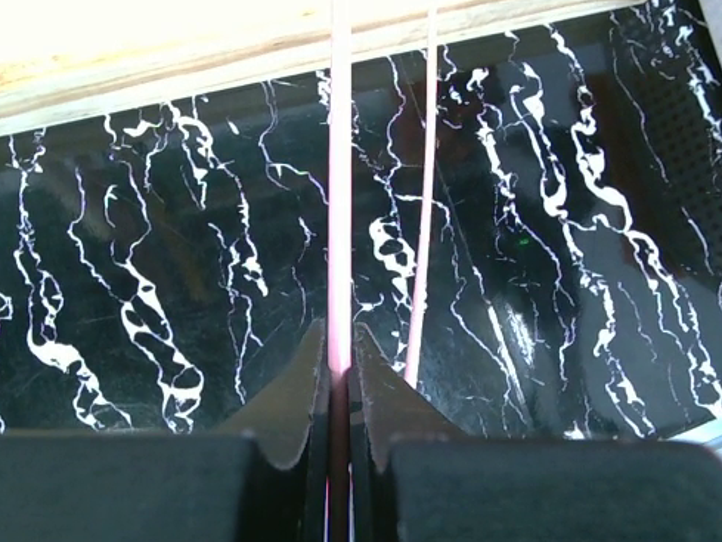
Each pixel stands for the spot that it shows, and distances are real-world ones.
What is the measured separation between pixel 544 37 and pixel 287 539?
1.527ft

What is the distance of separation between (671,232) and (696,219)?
2.6 cm

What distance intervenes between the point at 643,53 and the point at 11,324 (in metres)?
0.494

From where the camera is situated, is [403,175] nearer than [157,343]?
No

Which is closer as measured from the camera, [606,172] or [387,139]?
[387,139]

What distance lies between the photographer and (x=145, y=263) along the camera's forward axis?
35.7cm

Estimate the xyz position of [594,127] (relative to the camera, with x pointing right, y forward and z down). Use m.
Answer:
(0.176, 0.435, -0.108)

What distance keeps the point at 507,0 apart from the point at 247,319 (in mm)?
282

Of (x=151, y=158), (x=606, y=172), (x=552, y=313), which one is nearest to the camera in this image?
(x=151, y=158)

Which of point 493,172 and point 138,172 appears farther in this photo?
point 493,172

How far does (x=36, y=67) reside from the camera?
31.8 centimetres

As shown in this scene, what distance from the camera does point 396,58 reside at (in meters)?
0.417

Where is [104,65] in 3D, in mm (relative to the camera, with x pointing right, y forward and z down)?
(-148, 326, -118)

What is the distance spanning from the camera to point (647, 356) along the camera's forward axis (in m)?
0.404

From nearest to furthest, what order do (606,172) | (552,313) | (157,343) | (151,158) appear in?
1. (157,343)
2. (151,158)
3. (552,313)
4. (606,172)

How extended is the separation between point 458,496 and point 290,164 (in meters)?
0.368

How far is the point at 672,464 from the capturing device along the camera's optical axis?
0.034m

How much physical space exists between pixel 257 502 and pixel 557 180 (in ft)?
1.374

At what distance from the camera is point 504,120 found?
422mm

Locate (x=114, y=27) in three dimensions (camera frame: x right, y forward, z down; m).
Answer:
(-0.166, 0.379, -0.164)

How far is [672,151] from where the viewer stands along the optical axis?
443mm

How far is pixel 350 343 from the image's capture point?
0.400ft

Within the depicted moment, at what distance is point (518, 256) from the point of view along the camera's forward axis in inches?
15.84
